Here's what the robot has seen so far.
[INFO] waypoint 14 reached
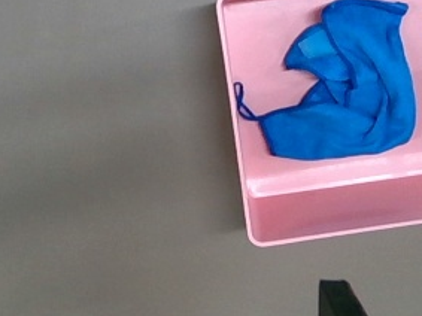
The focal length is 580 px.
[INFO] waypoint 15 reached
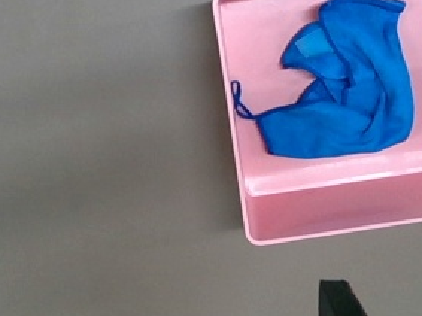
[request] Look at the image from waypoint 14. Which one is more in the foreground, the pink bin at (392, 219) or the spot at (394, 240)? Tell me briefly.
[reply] Should be the pink bin at (392, 219).
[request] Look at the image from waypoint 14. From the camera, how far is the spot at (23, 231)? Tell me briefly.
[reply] Roughly 663 mm from the viewpoint.
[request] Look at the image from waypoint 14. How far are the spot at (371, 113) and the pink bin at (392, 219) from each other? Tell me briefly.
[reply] Straight line: 111 mm.
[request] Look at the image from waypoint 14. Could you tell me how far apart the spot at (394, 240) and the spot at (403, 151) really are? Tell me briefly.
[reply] Estimated: 105 mm.
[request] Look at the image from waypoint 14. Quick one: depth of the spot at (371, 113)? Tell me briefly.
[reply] Its depth is about 616 mm.
